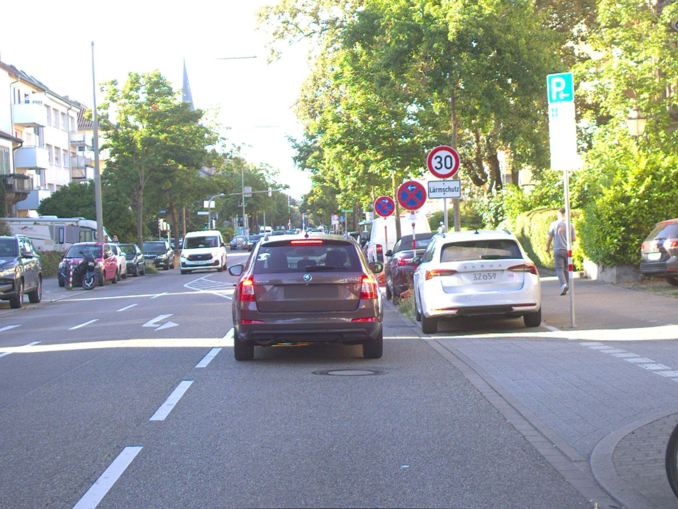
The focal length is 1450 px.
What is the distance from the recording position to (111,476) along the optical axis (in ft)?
30.0

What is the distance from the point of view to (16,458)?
9905 mm

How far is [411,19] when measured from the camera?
82.6ft

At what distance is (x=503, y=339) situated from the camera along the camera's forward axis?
19.9 metres

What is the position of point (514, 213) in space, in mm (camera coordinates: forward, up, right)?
(50038, 1396, 6056)

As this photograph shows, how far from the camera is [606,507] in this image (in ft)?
26.7

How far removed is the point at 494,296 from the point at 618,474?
11520 mm

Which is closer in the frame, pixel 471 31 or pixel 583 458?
pixel 583 458

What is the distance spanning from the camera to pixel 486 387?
1392 centimetres

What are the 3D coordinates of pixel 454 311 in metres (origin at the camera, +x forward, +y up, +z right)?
(20.57, -0.79, 1.64)

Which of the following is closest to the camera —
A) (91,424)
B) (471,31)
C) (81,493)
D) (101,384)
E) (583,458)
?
(81,493)

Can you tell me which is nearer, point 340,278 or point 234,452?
point 234,452

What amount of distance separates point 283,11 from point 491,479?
4234cm

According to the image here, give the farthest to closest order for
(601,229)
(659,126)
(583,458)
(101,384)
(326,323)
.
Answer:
(659,126)
(601,229)
(326,323)
(101,384)
(583,458)

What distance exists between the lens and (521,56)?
82.7 feet

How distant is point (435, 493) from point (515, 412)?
3.65 metres

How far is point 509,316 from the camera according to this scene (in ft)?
70.8

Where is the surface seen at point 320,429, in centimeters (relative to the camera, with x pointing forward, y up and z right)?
(1123, -134, -14)

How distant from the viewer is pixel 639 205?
32.2m

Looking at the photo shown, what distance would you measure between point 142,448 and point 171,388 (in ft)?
13.0

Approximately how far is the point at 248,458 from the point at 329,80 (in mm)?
38781

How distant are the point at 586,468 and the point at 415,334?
12.0m

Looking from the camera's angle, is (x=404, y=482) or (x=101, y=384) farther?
(x=101, y=384)
